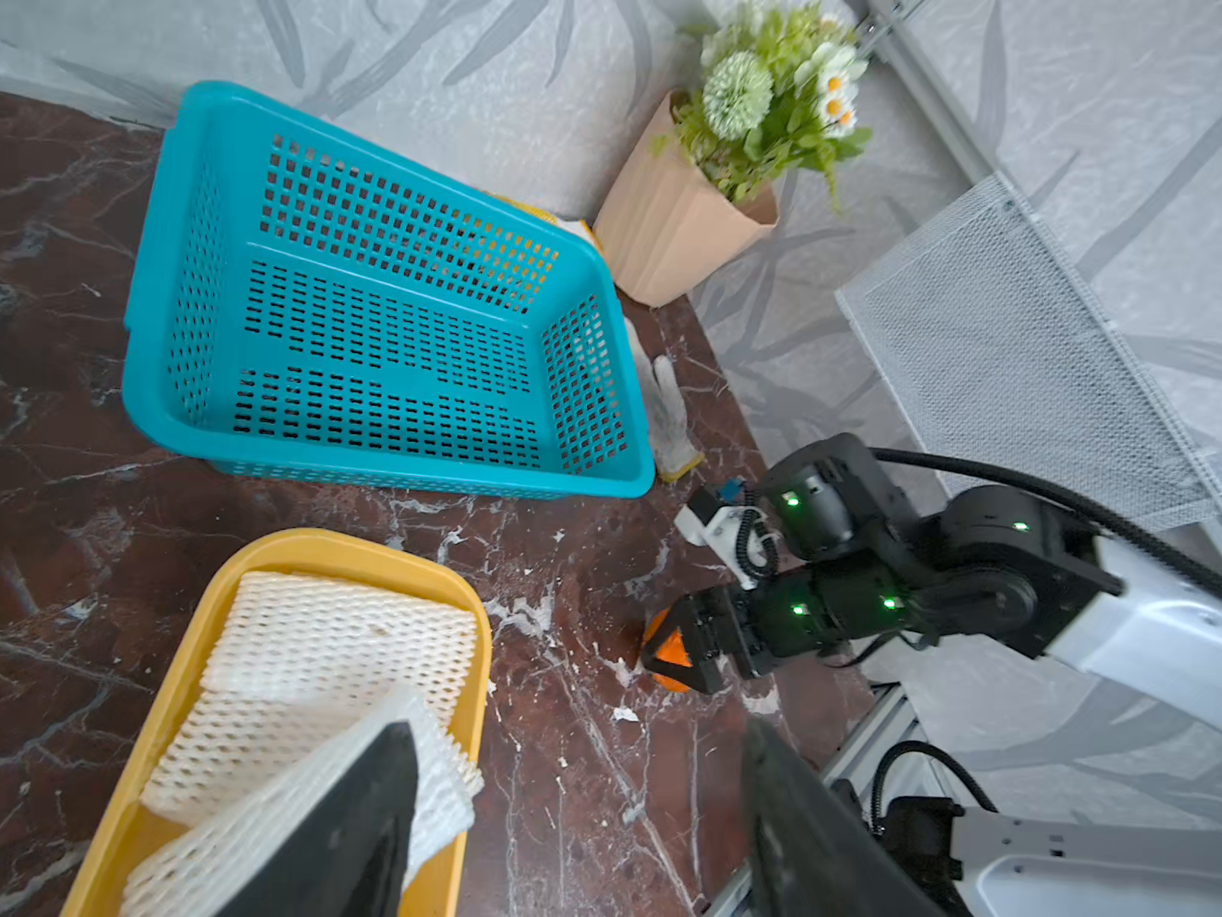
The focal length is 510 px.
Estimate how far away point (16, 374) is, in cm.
30.6
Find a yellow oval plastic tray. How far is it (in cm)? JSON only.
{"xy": [317, 552], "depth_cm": 30.7}
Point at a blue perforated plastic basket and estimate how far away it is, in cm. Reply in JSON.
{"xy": [378, 332], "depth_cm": 46.5}
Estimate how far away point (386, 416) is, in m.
0.433
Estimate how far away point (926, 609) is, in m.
0.299
